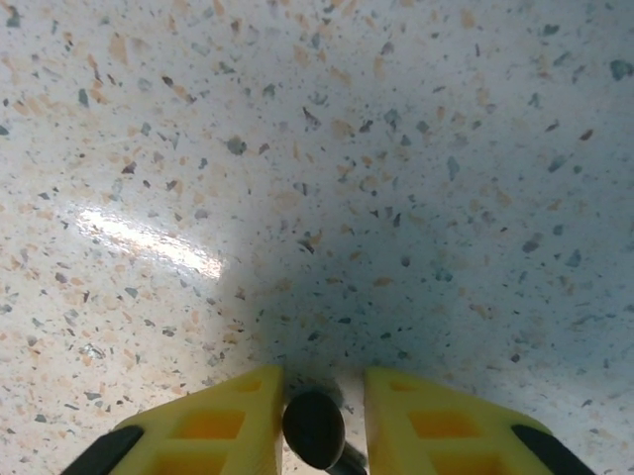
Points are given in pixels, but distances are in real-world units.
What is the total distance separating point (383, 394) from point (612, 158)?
0.204 ft

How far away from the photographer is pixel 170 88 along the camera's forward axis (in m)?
0.072

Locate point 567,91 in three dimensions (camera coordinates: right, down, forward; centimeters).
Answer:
(4.5, -2.7, 6.9)

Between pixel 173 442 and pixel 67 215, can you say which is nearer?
pixel 173 442

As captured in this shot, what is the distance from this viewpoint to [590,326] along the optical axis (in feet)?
0.273

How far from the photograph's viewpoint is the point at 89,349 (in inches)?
3.66

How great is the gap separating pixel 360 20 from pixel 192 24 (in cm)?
3.0

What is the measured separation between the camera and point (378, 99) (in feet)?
0.233

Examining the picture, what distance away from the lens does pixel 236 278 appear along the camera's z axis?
0.277 ft

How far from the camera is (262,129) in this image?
0.243 feet

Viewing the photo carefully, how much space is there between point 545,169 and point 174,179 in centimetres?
7.2

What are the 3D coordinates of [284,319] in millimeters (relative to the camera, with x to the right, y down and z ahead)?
(-8, 17, 87)

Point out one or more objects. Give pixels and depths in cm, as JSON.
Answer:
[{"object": "black earbud", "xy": [314, 428], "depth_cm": 8.7}]

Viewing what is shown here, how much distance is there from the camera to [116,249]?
84 millimetres

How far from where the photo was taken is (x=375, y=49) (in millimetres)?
68

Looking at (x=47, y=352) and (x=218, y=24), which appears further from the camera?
(x=47, y=352)

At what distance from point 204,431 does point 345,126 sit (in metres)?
0.063
